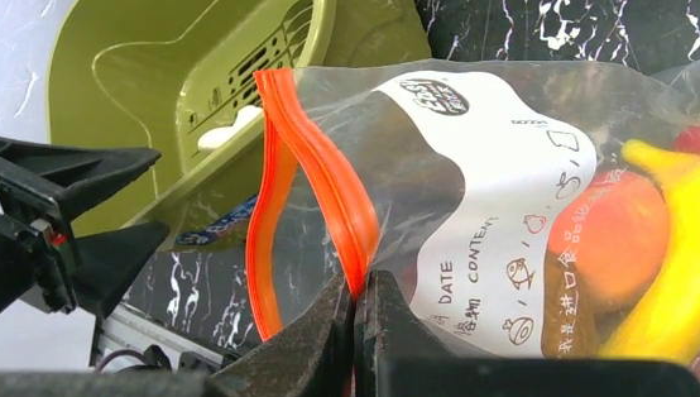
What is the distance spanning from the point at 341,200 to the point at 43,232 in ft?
0.835

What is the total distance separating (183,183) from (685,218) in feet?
1.061

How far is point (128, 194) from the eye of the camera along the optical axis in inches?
23.47

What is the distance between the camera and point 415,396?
0.123 feet

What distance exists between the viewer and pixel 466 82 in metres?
0.191

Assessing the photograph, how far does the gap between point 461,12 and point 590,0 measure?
0.360 ft

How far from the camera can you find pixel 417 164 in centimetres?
16.1

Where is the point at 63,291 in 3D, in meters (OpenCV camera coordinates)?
(-0.176, 0.058, 0.347)

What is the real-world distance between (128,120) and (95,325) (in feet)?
1.107

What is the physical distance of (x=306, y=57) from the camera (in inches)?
12.76

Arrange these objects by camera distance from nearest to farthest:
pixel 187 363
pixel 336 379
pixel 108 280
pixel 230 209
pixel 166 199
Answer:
pixel 336 379 < pixel 108 280 < pixel 166 199 < pixel 230 209 < pixel 187 363

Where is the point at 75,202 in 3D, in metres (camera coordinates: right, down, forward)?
(-0.155, 0.003, 0.321)

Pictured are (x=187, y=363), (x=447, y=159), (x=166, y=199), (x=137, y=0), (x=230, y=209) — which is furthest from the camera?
(x=187, y=363)

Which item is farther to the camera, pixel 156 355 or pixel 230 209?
pixel 156 355

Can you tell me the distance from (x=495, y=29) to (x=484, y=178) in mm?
304

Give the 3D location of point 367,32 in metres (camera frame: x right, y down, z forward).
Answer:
(0.012, -0.109, 0.362)

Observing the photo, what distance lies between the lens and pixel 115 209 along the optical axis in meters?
0.571

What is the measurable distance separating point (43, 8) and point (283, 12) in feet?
1.107

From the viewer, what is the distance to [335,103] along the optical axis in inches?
6.76

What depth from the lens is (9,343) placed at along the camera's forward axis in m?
0.725

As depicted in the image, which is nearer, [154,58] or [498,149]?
[498,149]

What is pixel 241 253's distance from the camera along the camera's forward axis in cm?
61.0

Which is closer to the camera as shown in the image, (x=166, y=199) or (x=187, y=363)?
(x=166, y=199)
